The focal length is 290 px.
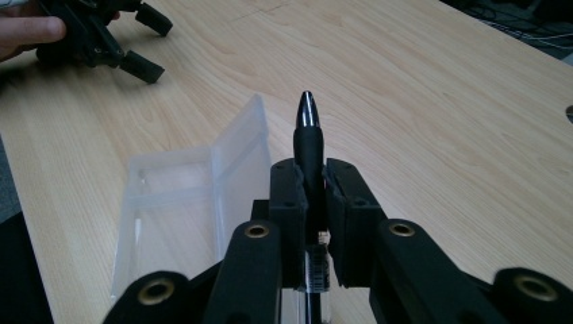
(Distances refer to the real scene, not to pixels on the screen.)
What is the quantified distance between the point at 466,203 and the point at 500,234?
34 mm

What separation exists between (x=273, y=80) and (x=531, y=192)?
0.282 m

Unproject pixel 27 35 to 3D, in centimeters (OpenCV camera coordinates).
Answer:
(-24.6, -12.0, 27.8)

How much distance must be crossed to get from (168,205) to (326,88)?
0.212 m

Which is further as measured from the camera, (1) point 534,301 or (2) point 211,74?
(2) point 211,74

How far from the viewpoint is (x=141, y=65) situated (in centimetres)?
30.9

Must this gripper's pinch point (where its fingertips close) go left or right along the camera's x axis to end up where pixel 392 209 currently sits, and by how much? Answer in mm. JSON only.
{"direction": "right", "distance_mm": 84}

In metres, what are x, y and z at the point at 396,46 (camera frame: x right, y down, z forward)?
(0.148, -0.155, 0.392)

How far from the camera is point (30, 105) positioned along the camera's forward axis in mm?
309

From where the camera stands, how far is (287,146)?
0.290 m

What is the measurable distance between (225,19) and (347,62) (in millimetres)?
189

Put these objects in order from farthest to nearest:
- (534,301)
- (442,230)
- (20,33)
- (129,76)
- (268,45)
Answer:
(268,45) → (129,76) → (20,33) → (442,230) → (534,301)

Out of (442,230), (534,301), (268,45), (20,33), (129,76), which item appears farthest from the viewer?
(268,45)

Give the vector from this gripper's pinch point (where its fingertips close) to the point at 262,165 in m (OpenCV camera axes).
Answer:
(-0.025, -0.004, 0.088)

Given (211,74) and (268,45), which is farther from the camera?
(268,45)

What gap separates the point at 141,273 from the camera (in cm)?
21.7

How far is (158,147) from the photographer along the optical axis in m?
0.284

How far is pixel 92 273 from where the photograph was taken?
216 mm

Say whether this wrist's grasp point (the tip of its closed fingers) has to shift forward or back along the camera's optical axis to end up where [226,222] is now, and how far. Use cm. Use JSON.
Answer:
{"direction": "forward", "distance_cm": 13.0}

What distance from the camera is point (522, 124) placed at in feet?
1.040

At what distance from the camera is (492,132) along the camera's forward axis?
30.9 centimetres

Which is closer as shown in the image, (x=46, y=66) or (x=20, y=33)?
(x=20, y=33)

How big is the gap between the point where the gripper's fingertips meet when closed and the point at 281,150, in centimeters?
17.6

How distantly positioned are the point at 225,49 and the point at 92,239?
0.263 metres

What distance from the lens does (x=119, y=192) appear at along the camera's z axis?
10.06 inches

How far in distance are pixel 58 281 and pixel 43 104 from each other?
0.202 m

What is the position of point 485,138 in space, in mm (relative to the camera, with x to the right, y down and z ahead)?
(208, -24, 304)
